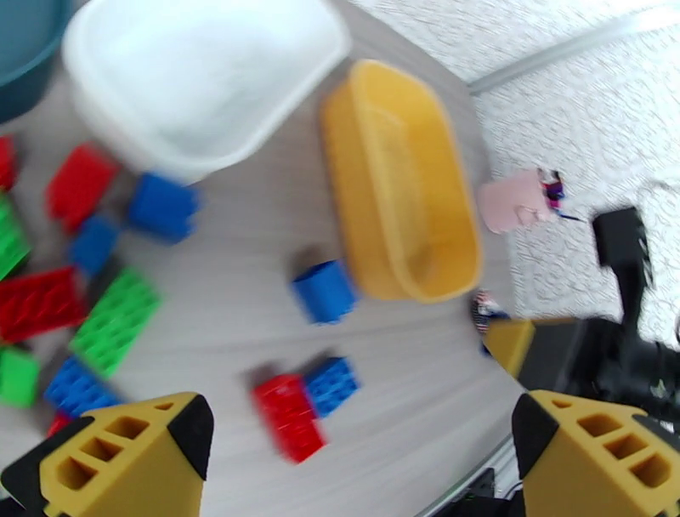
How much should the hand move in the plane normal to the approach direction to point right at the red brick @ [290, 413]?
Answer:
left: 4.5 centimeters, down: 12.7 centimeters
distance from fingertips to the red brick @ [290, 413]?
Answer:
16.6 centimeters
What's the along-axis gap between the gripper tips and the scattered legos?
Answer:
7.3 centimeters
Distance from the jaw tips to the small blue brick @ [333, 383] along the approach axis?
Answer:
13.2 centimeters
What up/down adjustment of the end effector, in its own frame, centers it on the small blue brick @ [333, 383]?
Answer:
down: 13.2 centimeters
